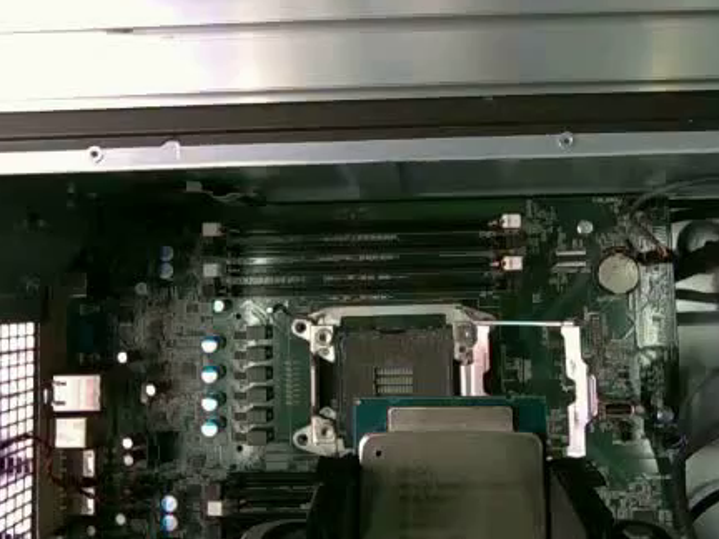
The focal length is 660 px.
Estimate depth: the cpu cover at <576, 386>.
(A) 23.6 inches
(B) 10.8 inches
(B) 10.8 inches
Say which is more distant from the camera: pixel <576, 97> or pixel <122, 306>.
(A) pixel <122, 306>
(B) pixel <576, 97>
(A) pixel <122, 306>
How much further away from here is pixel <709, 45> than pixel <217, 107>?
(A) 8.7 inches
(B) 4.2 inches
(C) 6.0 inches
(C) 6.0 inches
